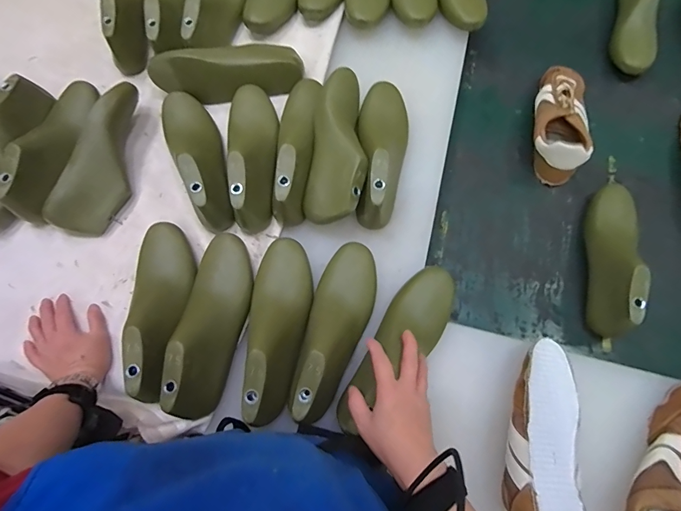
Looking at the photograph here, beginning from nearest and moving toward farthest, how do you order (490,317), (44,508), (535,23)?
(44,508) → (490,317) → (535,23)

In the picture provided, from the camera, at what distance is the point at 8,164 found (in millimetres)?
531

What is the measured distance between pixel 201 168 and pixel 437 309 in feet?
1.28

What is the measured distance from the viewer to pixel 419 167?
61.7 cm

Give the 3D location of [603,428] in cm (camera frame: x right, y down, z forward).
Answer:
(35.6, 23.5, 51.5)

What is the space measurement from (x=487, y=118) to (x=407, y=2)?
249 mm

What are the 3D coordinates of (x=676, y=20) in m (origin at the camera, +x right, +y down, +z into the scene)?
(0.674, -0.472, 0.762)

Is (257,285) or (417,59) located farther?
(417,59)

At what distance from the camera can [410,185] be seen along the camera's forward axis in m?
0.61

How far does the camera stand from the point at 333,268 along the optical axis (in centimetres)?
53.9

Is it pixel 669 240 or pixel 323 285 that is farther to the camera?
pixel 669 240

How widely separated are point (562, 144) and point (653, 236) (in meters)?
0.22

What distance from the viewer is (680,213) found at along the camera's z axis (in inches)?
24.92

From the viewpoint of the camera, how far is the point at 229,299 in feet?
1.69

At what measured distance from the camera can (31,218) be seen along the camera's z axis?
568 millimetres

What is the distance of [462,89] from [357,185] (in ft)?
1.16

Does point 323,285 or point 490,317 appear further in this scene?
point 490,317

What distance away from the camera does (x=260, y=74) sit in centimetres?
62.0

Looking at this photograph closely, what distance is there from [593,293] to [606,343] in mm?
84

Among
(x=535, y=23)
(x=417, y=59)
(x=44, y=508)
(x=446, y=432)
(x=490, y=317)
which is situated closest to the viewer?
(x=44, y=508)

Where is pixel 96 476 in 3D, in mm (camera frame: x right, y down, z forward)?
(-140, 127, 218)

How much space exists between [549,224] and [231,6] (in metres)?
0.68

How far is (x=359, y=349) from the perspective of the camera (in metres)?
0.52
